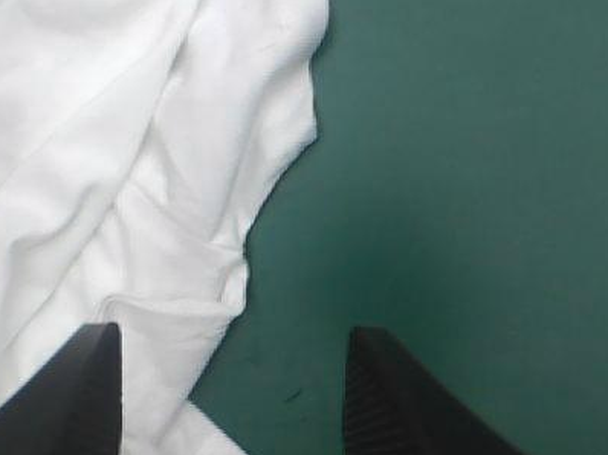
- lateral offset of the T-shirt at <121, 127> from the gripper fingers?
Options: right 45 mm | left 45 mm
- left 45 mm
- What forward distance along the tool axis separates the fingertips from the T-shirt at <121, 127>?
Options: 73 mm | 201 mm | 44 mm | 121 mm
- 201 mm
